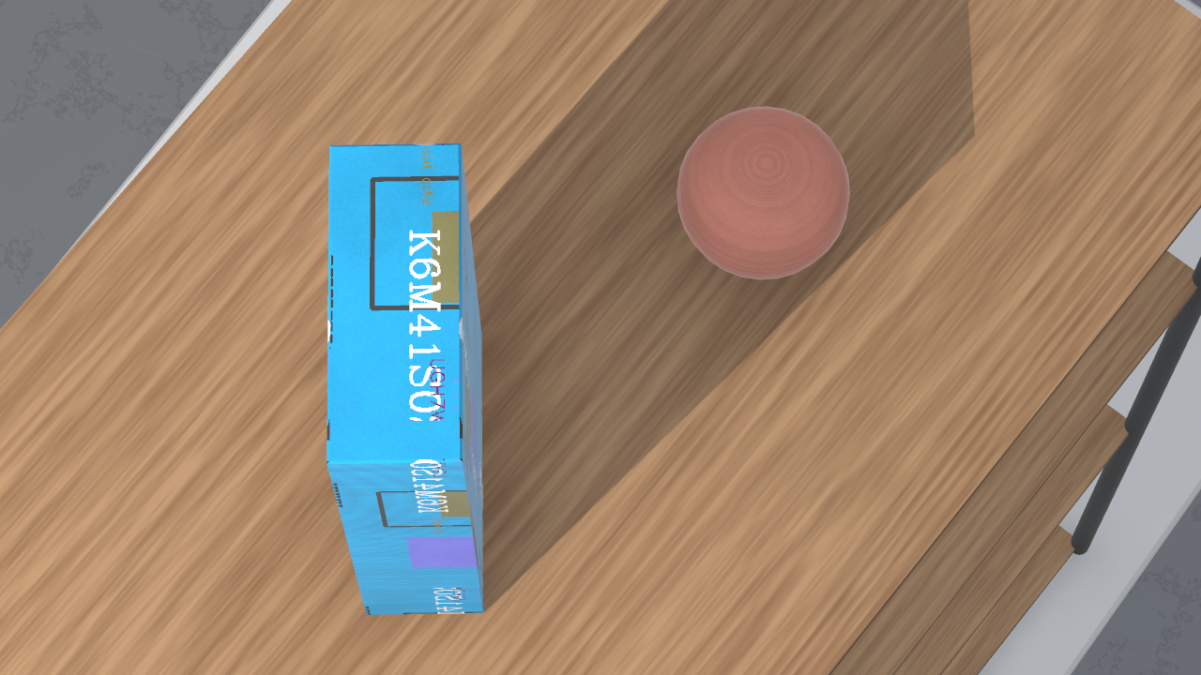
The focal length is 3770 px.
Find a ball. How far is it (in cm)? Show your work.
Pixel: (763, 192)
Endpoints: (702, 132), (823, 253)
Apparent span = √((823 - 702)² + (253 - 132)²) = 171 px
True span ≈ 5.6 cm
Distance from the camera = focal length · true span / apparent span = 3770 · 5.6 / 171 = 123.5 cm
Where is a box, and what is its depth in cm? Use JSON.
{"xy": [405, 377], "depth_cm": 106.0}
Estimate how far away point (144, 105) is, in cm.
281.2
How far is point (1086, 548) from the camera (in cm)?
186.1
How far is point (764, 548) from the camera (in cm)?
123.1
